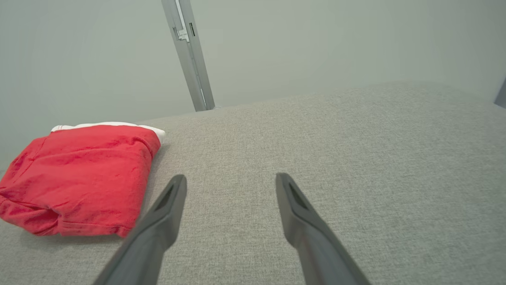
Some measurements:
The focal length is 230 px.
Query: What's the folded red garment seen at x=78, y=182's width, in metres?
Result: 0.168 metres.
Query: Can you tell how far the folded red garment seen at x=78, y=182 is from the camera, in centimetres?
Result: 22.6 centimetres.
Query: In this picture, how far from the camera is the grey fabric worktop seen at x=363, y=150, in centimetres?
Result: 25.3 centimetres.
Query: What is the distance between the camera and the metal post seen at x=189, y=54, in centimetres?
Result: 69.1 centimetres.
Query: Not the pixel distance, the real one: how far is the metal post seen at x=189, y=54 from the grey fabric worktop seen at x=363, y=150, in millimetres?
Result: 604 millimetres.
